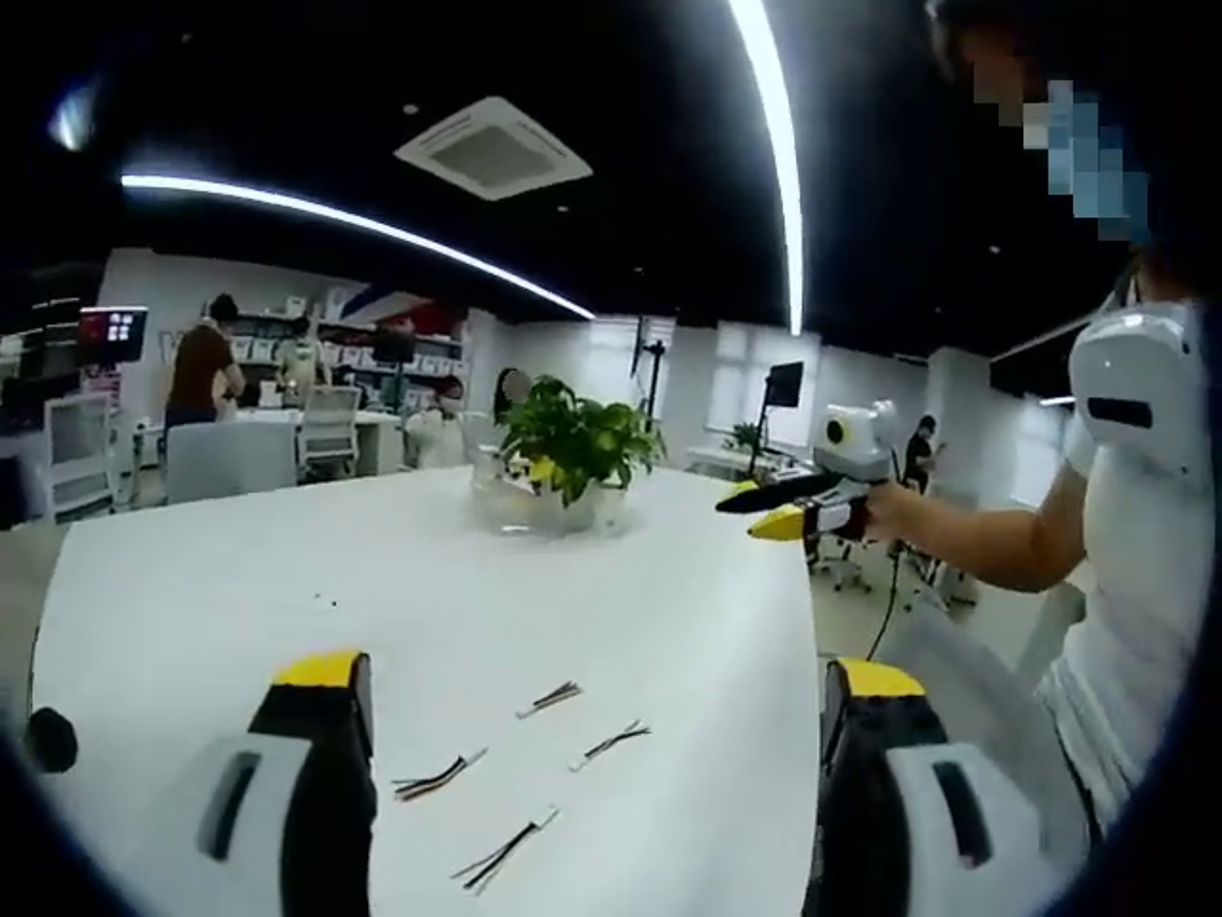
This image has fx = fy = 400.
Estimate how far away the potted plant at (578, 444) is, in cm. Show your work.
Real size ≈ 29.9 cm
Endpoints: (529, 393), (622, 489)
Size in pixels = √((622 - 529)² + (489 - 393)²) = 134 px
Distance = focal length × real size / size in pixels = 400 × 29.9 / 134 = 89.3 cm
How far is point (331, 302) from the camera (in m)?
4.24
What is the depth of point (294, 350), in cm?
309.4
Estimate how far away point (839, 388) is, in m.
5.00
